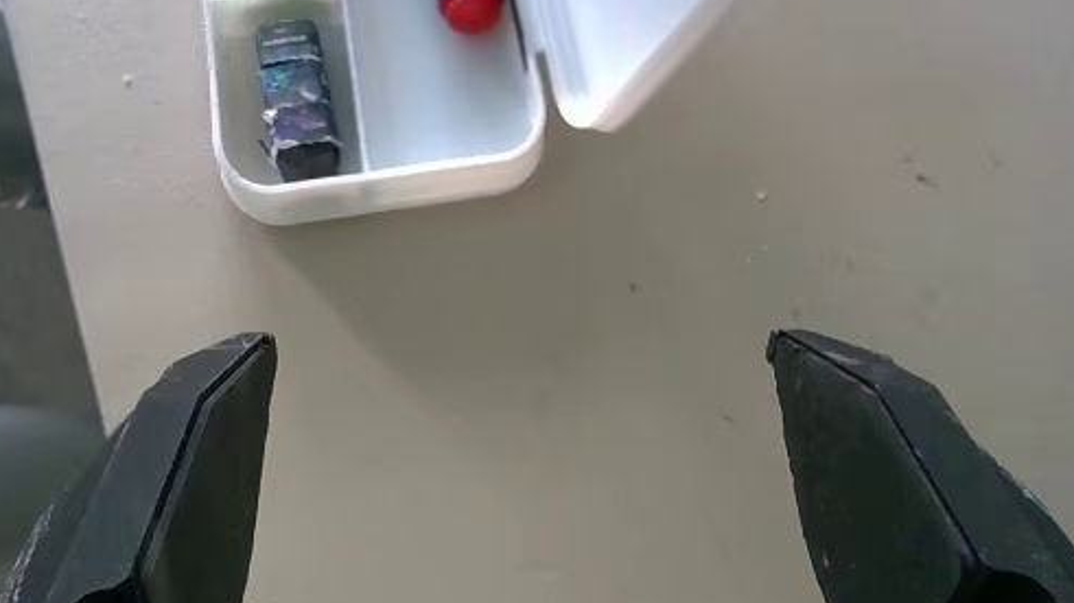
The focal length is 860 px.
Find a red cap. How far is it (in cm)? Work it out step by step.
Position in the image: (473, 7)
Opposite edges: (442, 6), (502, 6)
Size in the image = 502 - 442 = 60 px
Physical size: about 1.7 cm
Distance = focal length * physical size / size in the image = 860 * 1.7 / 60 = 24.4 cm
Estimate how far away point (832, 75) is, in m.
0.247
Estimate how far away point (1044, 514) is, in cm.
8.2
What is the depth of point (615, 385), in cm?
21.5
